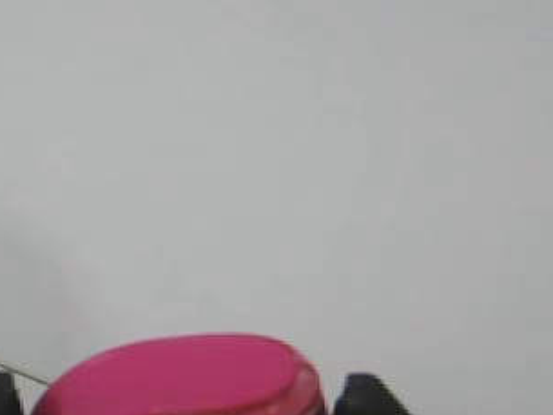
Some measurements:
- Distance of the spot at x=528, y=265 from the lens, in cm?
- 41.0 cm.
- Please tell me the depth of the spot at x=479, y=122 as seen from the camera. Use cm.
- 49.6 cm.
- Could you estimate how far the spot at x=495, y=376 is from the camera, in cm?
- 35.7 cm.
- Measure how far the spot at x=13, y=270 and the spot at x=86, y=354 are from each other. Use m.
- 0.058 m.
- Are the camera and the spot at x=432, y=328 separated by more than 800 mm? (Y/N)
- N.
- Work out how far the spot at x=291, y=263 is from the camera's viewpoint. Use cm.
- 39.5 cm.
